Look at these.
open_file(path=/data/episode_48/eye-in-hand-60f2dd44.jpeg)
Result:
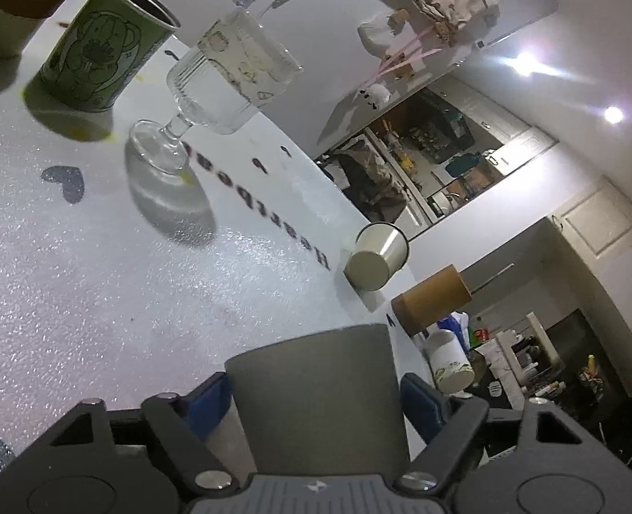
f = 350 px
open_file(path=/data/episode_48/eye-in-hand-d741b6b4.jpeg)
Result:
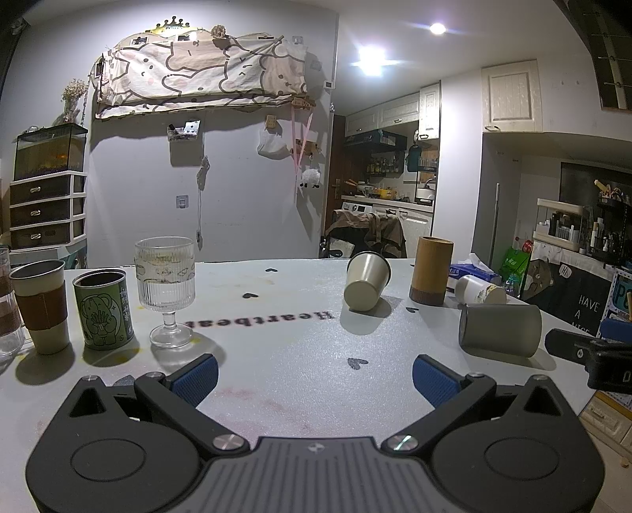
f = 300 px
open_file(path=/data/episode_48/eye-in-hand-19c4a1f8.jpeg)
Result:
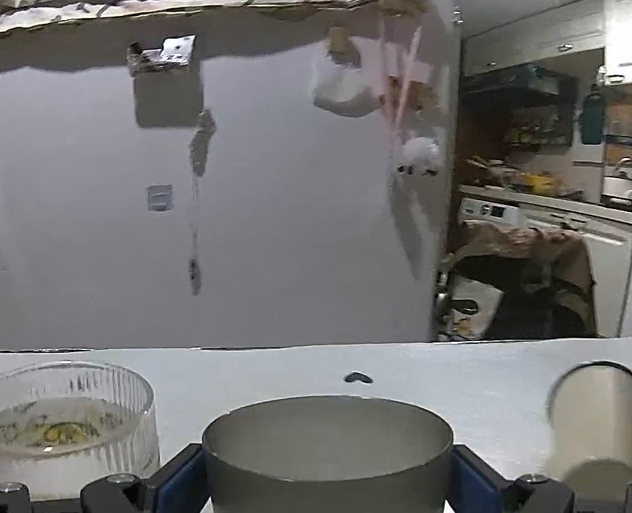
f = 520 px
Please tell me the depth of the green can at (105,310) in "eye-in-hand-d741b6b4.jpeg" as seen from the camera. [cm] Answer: The green can at (105,310) in "eye-in-hand-d741b6b4.jpeg" is at a depth of 27.1 centimeters.
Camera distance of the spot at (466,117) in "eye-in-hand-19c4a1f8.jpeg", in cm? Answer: The camera depth at the spot at (466,117) in "eye-in-hand-19c4a1f8.jpeg" is 328.9 centimeters.
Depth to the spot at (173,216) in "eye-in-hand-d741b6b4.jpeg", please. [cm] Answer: From where the picture was taken, the spot at (173,216) in "eye-in-hand-d741b6b4.jpeg" is about 112.4 centimeters away.
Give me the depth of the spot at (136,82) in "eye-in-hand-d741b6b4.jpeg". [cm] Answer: The camera sees the spot at (136,82) in "eye-in-hand-d741b6b4.jpeg" at a depth of 82.5 centimeters.
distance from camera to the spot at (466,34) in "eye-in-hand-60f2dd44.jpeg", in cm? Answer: From where the picture was taken, the spot at (466,34) in "eye-in-hand-60f2dd44.jpeg" is about 101.4 centimeters away.
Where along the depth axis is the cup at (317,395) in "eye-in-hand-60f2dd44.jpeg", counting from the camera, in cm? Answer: Measured from the camera, the cup at (317,395) in "eye-in-hand-60f2dd44.jpeg" is 10.7 centimeters away.
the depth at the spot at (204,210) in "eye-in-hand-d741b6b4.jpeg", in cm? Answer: The z-distance from the camera to the spot at (204,210) in "eye-in-hand-d741b6b4.jpeg" is 116.6 centimeters.
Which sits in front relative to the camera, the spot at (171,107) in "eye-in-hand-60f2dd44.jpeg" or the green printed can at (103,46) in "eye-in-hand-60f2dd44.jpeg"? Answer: When the spot at (171,107) in "eye-in-hand-60f2dd44.jpeg" and the green printed can at (103,46) in "eye-in-hand-60f2dd44.jpeg" are compared by distance to the camera, the closer is the green printed can at (103,46) in "eye-in-hand-60f2dd44.jpeg".
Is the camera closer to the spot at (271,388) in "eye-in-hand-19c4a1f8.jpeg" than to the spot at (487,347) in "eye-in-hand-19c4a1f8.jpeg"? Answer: Yes
